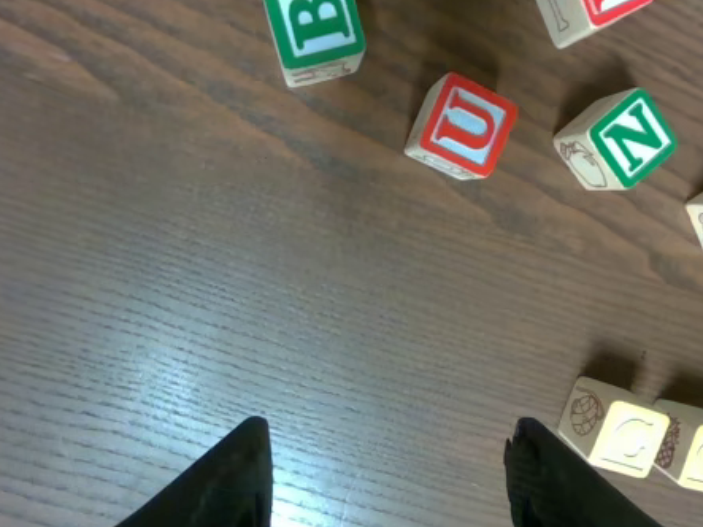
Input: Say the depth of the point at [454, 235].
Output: roughly 0.224 metres
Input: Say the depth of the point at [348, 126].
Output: roughly 0.215 metres
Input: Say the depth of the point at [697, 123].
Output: roughly 0.227 metres
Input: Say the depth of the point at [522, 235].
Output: roughly 0.227 metres
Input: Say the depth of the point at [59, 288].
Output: roughly 0.214 metres
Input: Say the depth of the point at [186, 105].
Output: roughly 0.209 metres
